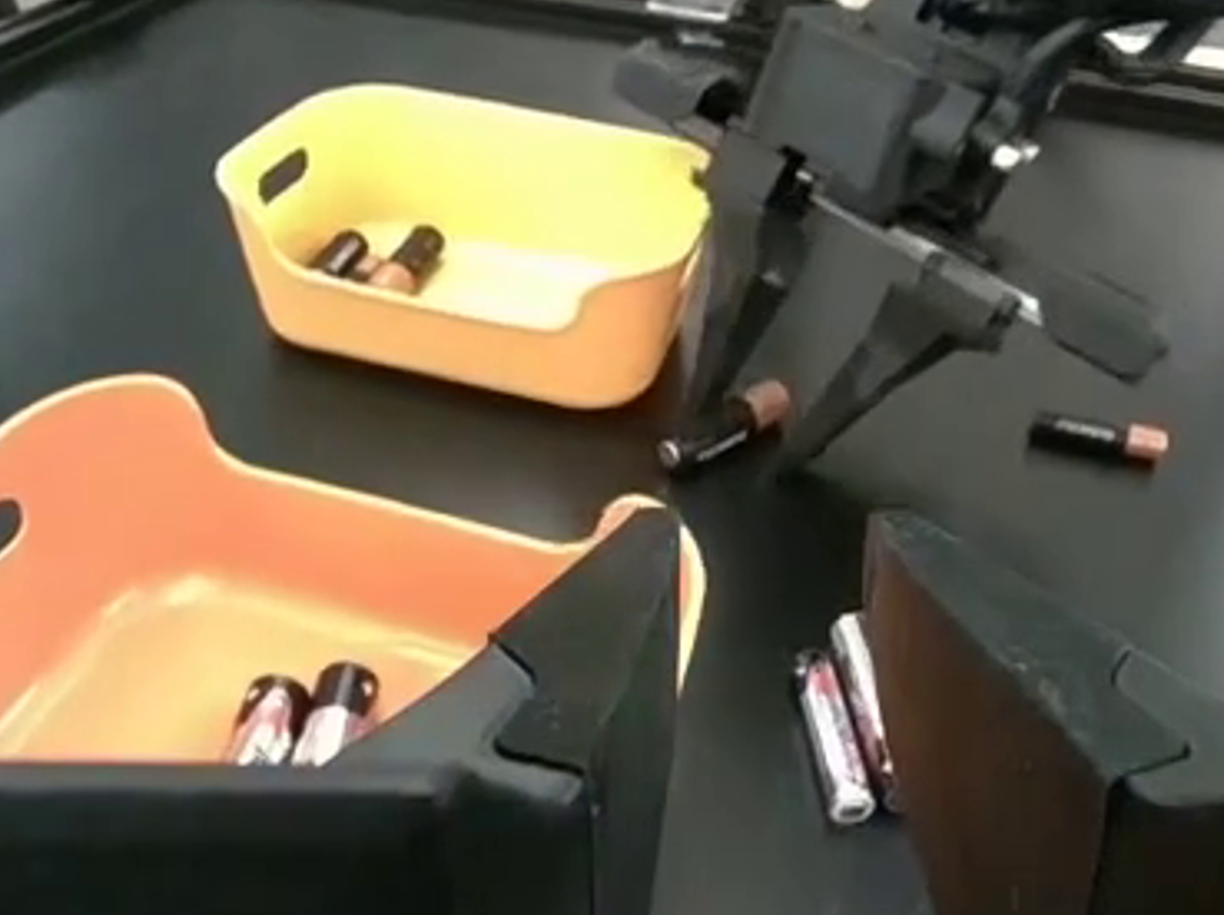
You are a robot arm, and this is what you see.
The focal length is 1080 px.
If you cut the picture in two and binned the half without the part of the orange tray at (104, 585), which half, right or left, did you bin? right
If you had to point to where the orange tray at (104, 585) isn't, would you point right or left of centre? right
